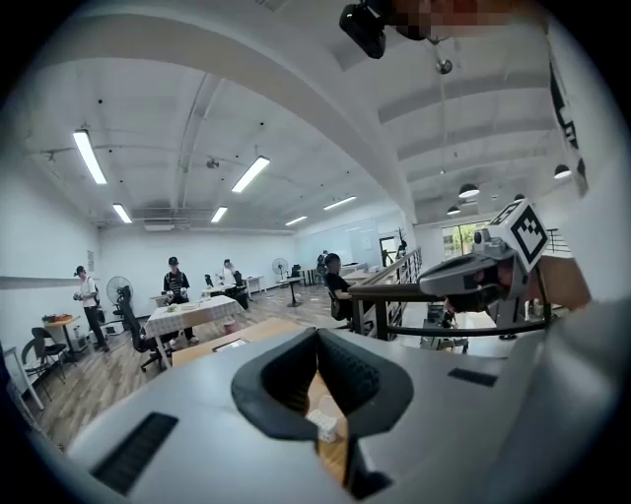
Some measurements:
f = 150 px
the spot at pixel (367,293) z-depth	81.0 centimeters
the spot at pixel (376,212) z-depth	571.1 centimeters
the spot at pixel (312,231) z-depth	685.2 centimeters
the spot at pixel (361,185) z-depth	553.7 centimeters
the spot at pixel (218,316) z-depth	186.9 centimeters
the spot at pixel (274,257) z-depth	735.9 centimeters
